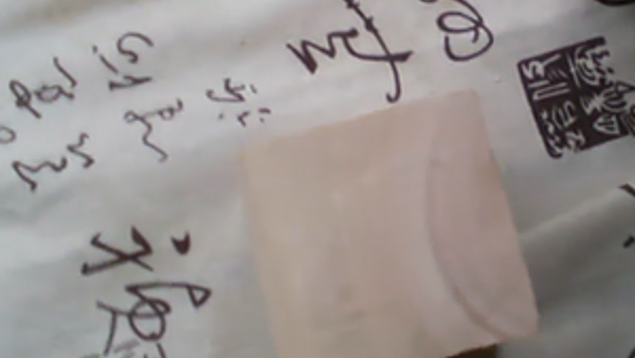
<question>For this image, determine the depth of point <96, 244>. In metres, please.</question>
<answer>about 0.292 m</answer>
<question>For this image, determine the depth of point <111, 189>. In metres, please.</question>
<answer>about 0.293 m</answer>
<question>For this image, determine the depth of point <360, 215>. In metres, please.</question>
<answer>about 0.208 m</answer>
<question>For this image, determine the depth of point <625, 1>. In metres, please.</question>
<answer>about 0.295 m</answer>
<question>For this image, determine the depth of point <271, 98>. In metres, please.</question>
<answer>about 0.296 m</answer>
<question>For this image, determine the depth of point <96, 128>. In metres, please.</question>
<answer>about 0.294 m</answer>
